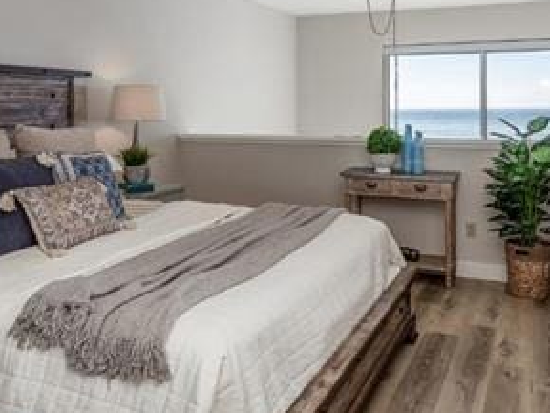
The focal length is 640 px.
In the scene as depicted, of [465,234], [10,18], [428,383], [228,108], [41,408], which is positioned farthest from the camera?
[228,108]

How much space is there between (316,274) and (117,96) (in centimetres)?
240

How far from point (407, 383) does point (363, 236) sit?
707 mm

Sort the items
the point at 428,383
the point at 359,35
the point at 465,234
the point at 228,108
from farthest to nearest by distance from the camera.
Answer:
the point at 359,35 → the point at 228,108 → the point at 465,234 → the point at 428,383

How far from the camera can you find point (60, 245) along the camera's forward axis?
257 centimetres

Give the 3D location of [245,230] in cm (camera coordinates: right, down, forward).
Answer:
(-14, 10, 297)

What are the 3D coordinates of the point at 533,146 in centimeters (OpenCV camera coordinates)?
(178, -42, 440)

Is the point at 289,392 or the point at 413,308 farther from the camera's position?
the point at 413,308

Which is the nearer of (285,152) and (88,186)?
(88,186)

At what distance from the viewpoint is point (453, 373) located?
3220 mm

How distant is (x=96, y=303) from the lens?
195 cm

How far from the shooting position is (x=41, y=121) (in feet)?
12.8

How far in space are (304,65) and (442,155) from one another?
3.40 metres

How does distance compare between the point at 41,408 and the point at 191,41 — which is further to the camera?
the point at 191,41

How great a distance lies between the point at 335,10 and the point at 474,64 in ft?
5.70

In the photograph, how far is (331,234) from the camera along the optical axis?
9.94 feet

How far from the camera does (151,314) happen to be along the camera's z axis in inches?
73.3

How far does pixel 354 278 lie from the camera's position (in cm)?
275

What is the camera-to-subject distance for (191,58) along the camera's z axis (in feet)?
18.4

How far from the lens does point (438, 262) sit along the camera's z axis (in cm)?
492

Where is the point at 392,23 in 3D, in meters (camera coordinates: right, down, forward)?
(1.39, -2.16, 7.36)

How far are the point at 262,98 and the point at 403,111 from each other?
71.4 inches

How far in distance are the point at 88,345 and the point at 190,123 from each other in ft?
13.2
